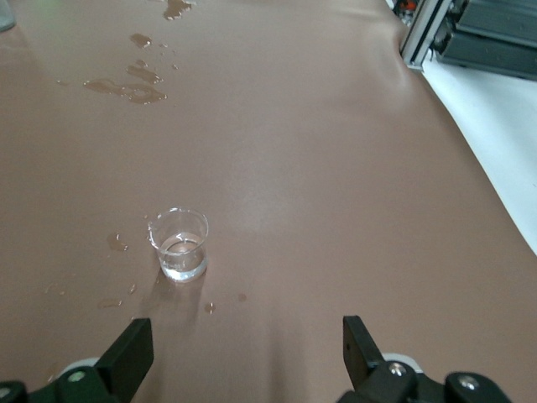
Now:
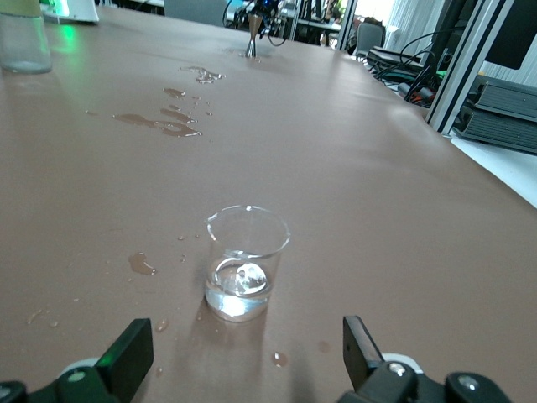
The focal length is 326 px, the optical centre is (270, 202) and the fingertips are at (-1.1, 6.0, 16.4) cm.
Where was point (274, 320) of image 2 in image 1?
[210, 279]
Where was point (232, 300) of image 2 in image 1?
[175, 273]
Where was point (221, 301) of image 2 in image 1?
[170, 272]
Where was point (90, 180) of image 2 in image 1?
[70, 167]
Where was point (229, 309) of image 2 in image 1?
[176, 276]
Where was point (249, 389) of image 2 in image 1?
[188, 330]
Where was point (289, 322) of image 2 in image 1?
[221, 281]
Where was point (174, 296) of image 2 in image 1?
[141, 266]
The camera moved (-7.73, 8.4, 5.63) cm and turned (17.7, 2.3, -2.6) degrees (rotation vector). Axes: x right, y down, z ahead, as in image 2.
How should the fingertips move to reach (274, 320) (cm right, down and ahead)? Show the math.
Same point in image 1: (210, 279)
Lens distortion: small
With the camera's turn undone = (210, 279) rotated by (-17.7, -2.3, 2.6) degrees = (181, 395)
Shift in x = 181 - 274 = -93 px
Pixels from centre = 181 - 270 = -89 px
Depth = (focal length · move right - pixels from centre · move ahead) / shift = (326 · (-7.73) - (-89) · 5.63) / (-93) = (-2519.98 - (-501.07)) / (-93) = -2018.91 / (-93) = 21.7 cm
Right of the camera = (x - centre x) · depth / focal length = (274 - 270) · 21.7 / 326 = 0.3 cm
Down from the camera = (y - centre y) · depth / focal length = (320 - 202) · 21.7 / 326 = 7.9 cm
Offset = (right, down, depth) - fingertips = (0.3, 7.9, 21.7) - (-1.1, 6.0, 16.4) = (1.4, 1.9, 5.3) cm
Between the fingers? no
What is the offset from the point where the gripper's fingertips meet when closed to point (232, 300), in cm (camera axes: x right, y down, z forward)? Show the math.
Same point in image 1: (175, 273)
Lens distortion: small
With the camera's turn undone = (175, 273) rotated by (-17.7, -2.3, 2.6) degrees = (141, 386)
Shift in x = 141 - 232 = -91 px
Pixels from centre = 141 - 270 = -129 px
Depth = (focal length · move right - pixels from centre · move ahead) / shift = (326 · (-7.73) - (-129) · 5.63) / (-91) = (-2519.98 - (-726.27)) / (-91) = -1793.71 / (-91) = 19.7 cm
Right of the camera = (x - centre x) · depth / focal length = (232 - 270) · 19.7 / 326 = -2.3 cm
Down from the camera = (y - centre y) · depth / focal length = (300 - 202) · 19.7 / 326 = 5.9 cm
Offset = (right, down, depth) - fingertips = (-2.3, 5.9, 19.7) - (-1.1, 6.0, 16.4) = (-1.2, -0.1, 3.3) cm
Between the fingers? no
